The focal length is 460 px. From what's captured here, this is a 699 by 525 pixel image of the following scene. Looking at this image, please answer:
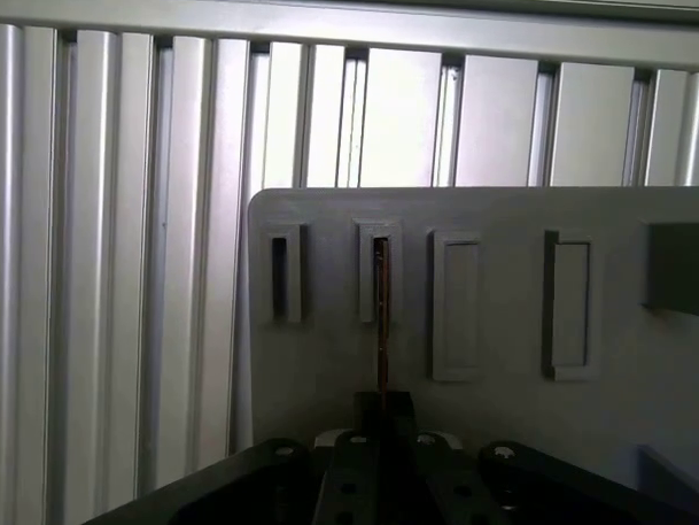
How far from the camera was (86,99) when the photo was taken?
7.25 inches

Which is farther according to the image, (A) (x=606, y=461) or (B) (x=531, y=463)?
(A) (x=606, y=461)

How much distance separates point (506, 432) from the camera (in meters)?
0.18

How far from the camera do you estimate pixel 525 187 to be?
180 mm

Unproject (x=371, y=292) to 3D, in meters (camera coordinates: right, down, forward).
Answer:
(0.008, 0.012, 0.175)

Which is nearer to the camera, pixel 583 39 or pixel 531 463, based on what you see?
pixel 531 463

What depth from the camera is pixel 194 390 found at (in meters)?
0.19

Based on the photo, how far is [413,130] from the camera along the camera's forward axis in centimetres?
18.6

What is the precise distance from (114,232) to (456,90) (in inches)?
6.06

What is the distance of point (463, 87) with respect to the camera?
18.5 centimetres

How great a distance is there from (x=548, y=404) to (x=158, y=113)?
201 mm

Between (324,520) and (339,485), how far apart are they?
0.044 feet

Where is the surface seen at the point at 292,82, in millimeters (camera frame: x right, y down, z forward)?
(-23, -73, 185)

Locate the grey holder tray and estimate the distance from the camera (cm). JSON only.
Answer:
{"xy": [321, 379], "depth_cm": 18.3}

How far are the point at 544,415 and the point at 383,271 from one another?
91mm

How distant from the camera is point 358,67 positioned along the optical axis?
0.614 ft

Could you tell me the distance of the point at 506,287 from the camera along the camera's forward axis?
18.1 cm
